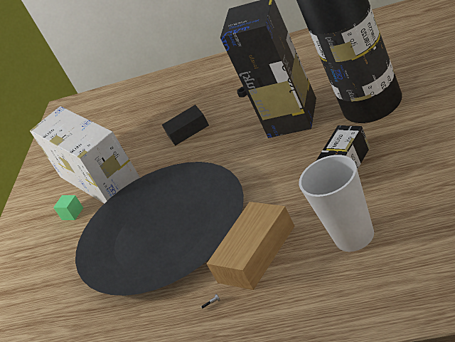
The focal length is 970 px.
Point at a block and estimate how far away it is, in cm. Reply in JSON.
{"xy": [68, 207], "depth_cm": 145.6}
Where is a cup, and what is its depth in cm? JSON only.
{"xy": [340, 204], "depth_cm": 112.5}
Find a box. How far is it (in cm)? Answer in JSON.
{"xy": [269, 68], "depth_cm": 134.4}
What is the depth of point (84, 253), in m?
1.370
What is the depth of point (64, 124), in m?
1.488
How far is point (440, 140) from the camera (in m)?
1.273
